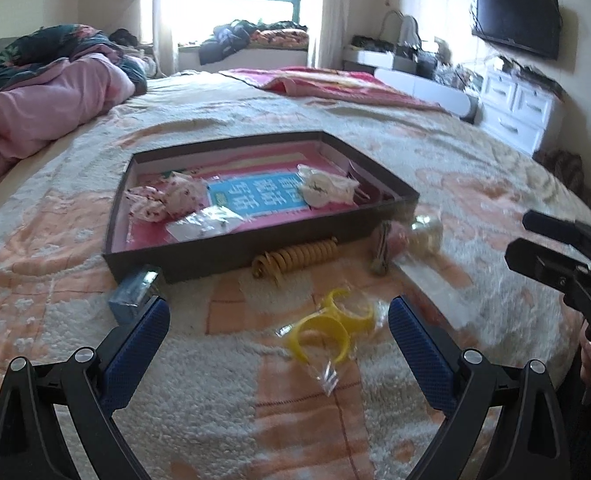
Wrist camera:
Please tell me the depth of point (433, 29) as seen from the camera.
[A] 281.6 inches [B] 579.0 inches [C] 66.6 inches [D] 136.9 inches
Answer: C
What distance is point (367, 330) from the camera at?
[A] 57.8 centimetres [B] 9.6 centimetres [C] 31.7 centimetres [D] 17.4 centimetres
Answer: D
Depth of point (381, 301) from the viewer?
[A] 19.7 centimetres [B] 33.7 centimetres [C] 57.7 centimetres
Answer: A
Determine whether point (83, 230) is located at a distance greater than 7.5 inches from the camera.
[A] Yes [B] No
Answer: A
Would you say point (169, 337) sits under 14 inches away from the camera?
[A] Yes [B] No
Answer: A
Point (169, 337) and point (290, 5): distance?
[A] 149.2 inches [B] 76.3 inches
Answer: A
